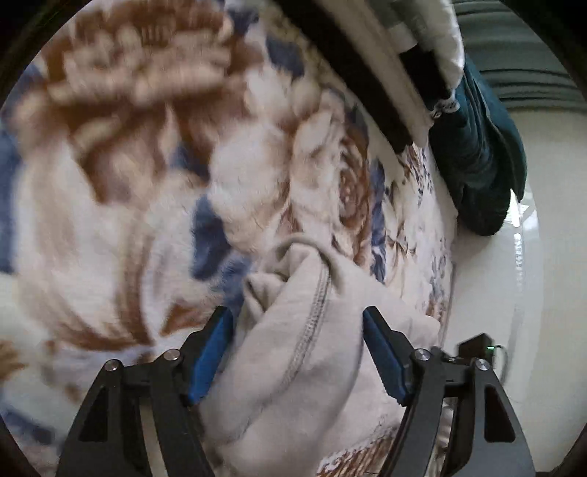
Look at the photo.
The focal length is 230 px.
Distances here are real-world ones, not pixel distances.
The direct distance between point (263, 420) and point (454, 284) works out to 40 inches.
Measured point to point, point (270, 301) and point (210, 172) are 3 inches apart.
A straight line from point (353, 239) to point (474, 261) would be 37 inches long.
The camera sees point (210, 172) at a depth of 4 inches.
